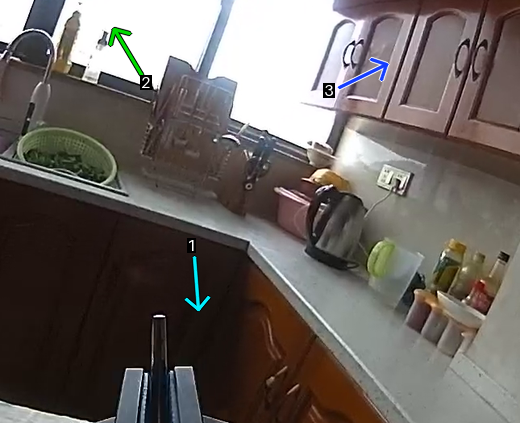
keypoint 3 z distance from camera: 1.5 m
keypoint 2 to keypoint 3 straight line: 1.0 m
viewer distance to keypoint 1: 1.3 m
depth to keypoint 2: 1.8 m
